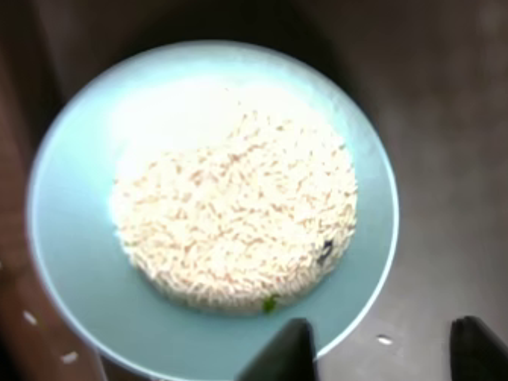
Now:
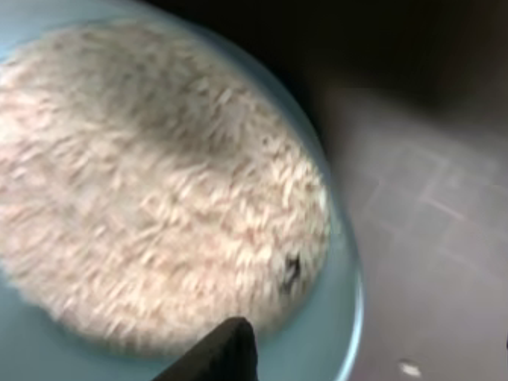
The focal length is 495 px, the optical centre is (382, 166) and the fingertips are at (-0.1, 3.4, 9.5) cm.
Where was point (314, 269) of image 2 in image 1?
[342, 248]
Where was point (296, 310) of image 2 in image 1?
[325, 276]
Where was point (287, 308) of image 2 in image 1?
[319, 275]
